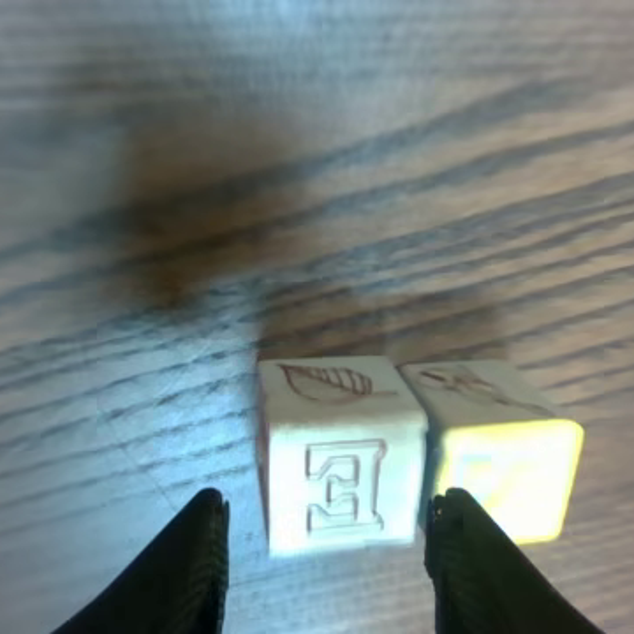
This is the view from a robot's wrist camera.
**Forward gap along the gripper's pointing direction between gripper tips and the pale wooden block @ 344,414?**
1.8 centimeters

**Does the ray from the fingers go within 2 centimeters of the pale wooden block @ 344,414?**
Yep

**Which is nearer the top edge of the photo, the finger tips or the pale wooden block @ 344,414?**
The pale wooden block @ 344,414

